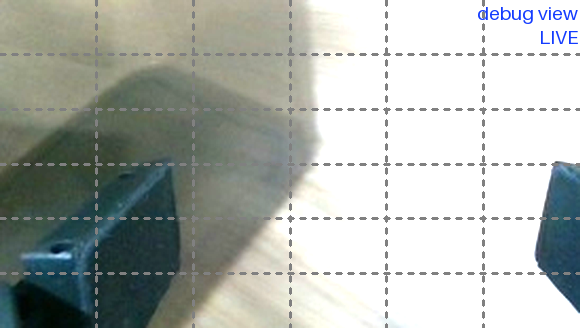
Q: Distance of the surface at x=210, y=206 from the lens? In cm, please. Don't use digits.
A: eighteen centimetres
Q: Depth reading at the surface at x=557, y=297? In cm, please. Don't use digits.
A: thirteen centimetres
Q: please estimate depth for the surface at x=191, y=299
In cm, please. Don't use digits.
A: sixteen centimetres
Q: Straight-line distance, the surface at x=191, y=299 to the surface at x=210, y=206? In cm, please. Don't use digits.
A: four centimetres
